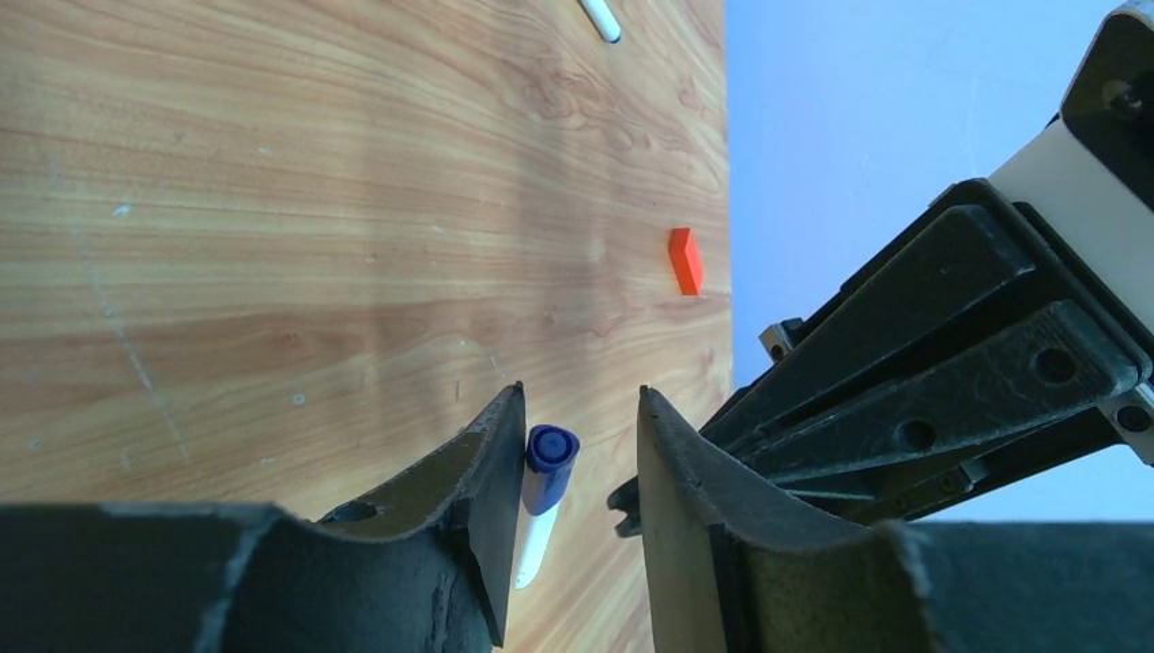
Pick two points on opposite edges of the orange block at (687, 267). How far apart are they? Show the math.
Physical span ≈ 5.4 cm
Edge pixels: (676, 229), (696, 294)
Span in the image = √((696 − 676)² + (294 − 229)²) = 68 px
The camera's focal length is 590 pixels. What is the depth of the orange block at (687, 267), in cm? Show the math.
Depth = focal length × physical span / span in the image = 590 × 5.4 / 68 = 46.9 cm
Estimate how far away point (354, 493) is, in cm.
16.5
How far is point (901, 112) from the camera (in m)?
0.607
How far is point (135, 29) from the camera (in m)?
0.115
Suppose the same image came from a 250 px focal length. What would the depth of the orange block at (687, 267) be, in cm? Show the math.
Depth = focal length × physical span / span in the image = 250 × 5.4 / 68 = 19.9 cm
